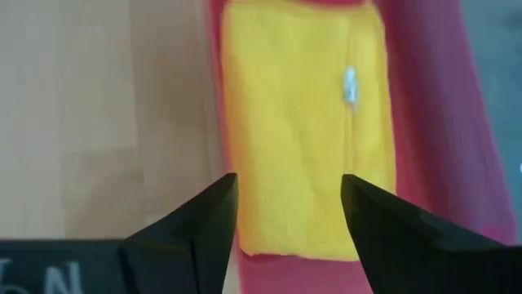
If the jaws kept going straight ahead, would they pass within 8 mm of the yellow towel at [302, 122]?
No.
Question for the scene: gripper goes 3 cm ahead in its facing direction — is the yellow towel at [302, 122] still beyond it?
Yes.
